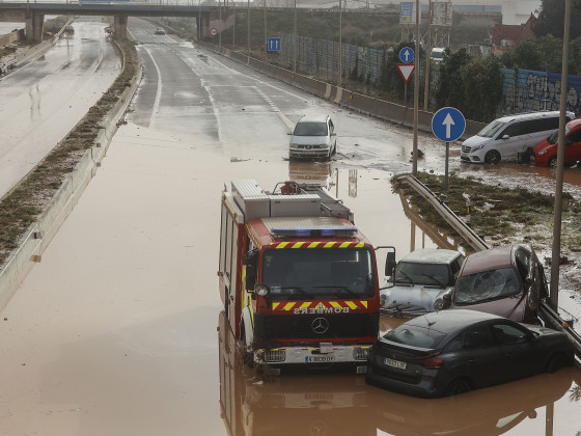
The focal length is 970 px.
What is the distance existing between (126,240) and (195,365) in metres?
9.68

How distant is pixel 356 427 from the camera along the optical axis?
526 inches

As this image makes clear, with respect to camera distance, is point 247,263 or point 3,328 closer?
point 247,263

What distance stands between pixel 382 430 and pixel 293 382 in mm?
2026

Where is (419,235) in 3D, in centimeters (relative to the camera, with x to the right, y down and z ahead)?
(347, 46, 2612)

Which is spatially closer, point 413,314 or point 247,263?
point 247,263

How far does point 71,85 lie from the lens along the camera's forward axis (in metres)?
72.9

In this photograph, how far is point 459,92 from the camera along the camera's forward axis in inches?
2050

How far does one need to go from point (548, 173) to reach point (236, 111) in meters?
23.6

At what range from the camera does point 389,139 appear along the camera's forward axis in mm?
45416

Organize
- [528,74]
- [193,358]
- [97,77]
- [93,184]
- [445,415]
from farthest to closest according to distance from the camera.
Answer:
1. [97,77]
2. [528,74]
3. [93,184]
4. [193,358]
5. [445,415]

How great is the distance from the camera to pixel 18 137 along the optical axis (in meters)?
45.7

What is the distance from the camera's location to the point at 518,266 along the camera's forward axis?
697 inches

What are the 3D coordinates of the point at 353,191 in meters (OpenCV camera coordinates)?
(2.11, -0.89, 32.61)

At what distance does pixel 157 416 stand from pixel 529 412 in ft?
17.3

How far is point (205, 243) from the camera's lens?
2465cm

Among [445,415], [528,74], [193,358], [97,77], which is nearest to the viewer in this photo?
[445,415]

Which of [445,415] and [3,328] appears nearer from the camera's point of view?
[445,415]

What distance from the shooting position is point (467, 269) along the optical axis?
1793 centimetres

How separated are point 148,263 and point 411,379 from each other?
10229 mm

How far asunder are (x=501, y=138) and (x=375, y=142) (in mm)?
7371

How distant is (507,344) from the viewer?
570 inches

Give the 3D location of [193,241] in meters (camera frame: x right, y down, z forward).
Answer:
(-2.50, 0.60, 24.91)
